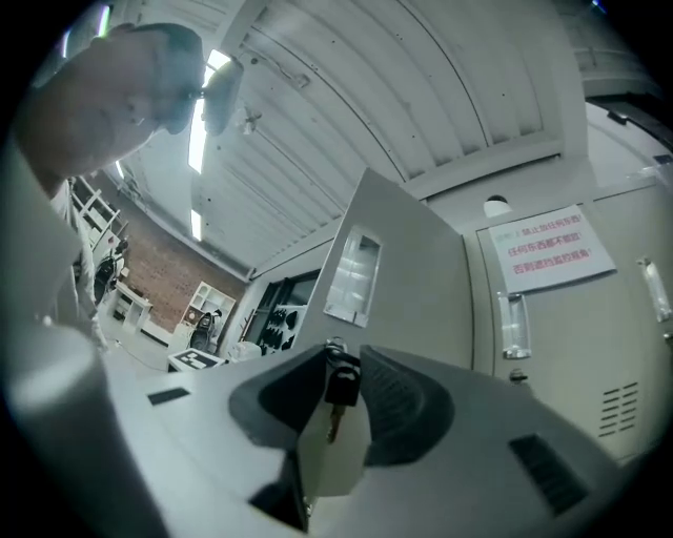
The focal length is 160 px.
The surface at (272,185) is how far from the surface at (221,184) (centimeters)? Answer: 89.7 cm
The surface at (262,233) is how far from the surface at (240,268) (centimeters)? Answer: 223.1 cm
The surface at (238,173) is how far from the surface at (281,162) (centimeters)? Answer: 68.0 cm
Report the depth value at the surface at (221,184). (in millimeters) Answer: 1711 mm
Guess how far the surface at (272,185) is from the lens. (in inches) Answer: 62.8 in
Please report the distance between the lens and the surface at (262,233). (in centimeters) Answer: 249.1 cm
